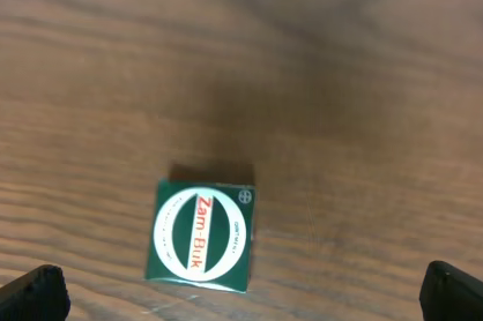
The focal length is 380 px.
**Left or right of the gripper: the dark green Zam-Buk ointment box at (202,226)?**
left

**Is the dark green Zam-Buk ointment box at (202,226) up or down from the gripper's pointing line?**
down

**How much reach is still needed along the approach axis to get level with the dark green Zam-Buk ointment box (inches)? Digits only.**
4.5

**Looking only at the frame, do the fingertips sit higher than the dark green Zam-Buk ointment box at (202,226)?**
no

